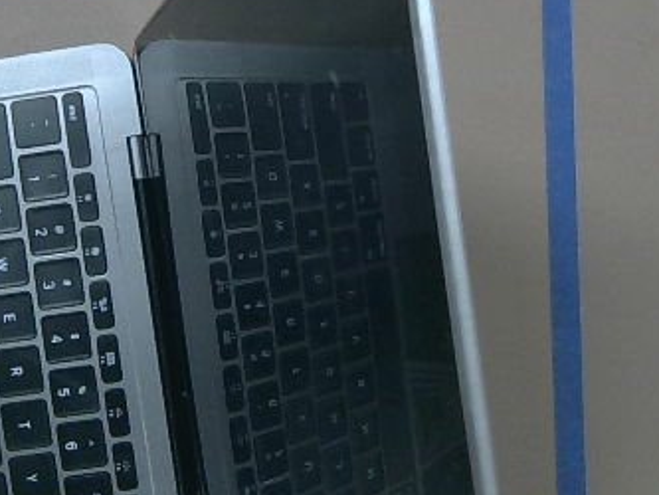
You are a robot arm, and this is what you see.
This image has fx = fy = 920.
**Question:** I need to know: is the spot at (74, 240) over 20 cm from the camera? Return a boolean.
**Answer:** True

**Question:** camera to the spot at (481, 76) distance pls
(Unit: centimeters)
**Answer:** 32.7

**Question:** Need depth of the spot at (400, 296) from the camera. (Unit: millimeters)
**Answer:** 152

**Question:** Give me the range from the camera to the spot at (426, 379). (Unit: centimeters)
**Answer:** 14.7

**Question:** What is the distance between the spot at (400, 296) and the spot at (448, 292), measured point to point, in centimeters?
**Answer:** 2.1

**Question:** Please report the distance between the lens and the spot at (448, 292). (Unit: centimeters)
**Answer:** 13.2

